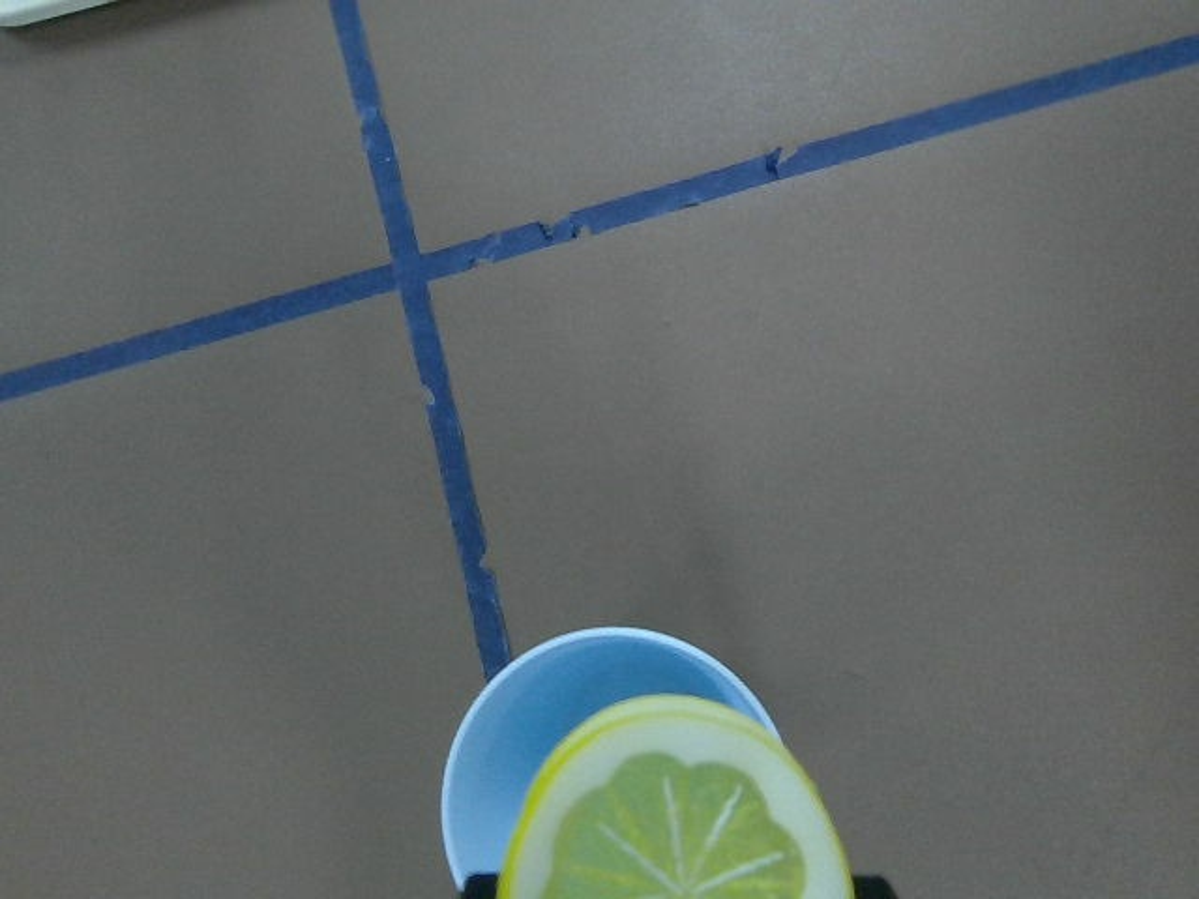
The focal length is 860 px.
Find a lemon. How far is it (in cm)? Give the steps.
Location: (667, 796)
Endpoints: (527, 796), (817, 796)
Size in the image = 817 - 527 = 290 px
Actual size ≈ 4.6 cm
Distance = focal length * actual size / size in the image = 860 * 4.6 / 290 = 13.6 cm
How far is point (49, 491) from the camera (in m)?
0.303
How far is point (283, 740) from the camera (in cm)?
28.4
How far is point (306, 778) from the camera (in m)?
0.282
